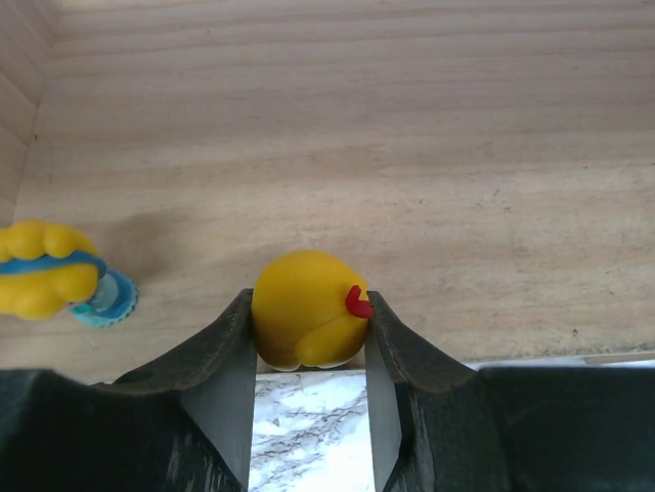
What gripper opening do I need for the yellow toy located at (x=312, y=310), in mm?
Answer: 36
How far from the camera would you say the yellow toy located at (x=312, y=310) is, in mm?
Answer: 118
